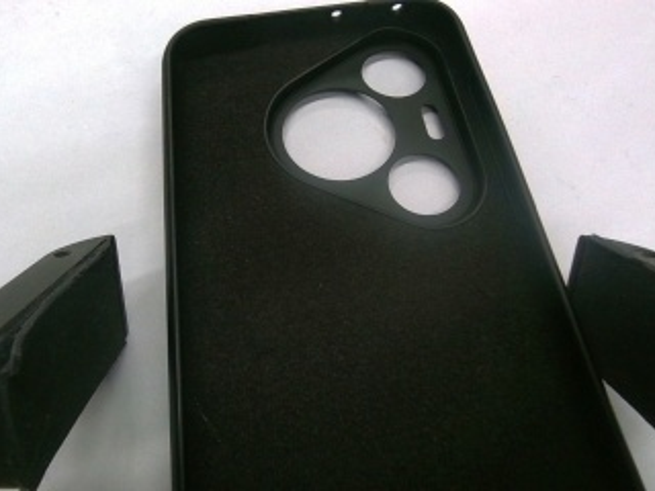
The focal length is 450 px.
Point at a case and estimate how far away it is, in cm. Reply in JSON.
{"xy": [353, 346], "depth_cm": 9.4}
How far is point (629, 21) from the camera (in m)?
0.135
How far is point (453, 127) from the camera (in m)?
0.118
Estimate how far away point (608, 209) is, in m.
0.108
